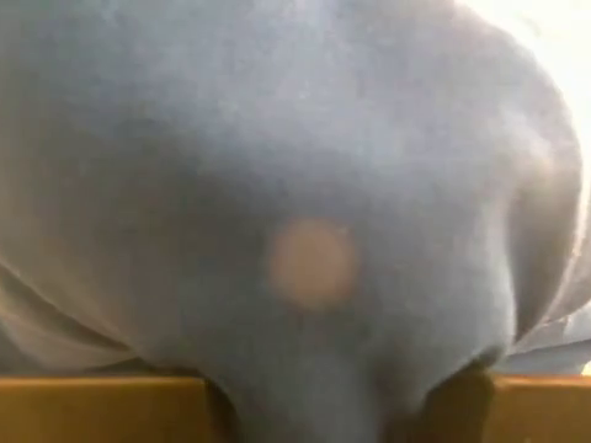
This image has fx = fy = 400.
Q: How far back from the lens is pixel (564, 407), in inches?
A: Close to 1.5 inches.
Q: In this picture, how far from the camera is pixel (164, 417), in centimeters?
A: That's 3.5 centimeters.
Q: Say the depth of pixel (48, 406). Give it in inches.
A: About 1.3 inches.
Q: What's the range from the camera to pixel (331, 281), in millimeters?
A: About 60 millimeters.
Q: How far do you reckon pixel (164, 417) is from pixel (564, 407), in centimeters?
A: I get 3.7 centimeters.
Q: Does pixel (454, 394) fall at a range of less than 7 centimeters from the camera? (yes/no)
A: Yes
